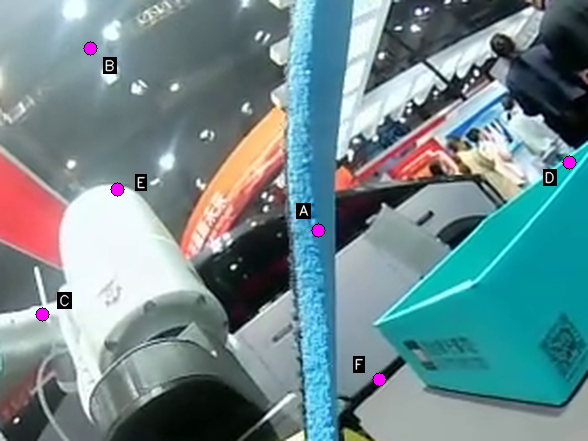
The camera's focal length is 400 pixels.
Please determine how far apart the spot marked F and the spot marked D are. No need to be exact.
Somewhere around 232 cm.

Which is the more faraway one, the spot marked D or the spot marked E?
The spot marked D.

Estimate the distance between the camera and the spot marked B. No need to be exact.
It's 488 cm away.

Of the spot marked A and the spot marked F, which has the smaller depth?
Pretty sure it's the spot marked A.

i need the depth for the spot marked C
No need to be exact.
The camera is 58 cm from the spot marked C.

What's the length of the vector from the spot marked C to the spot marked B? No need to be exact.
roughly 563 cm

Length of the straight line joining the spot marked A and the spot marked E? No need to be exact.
It comes to 32 cm.

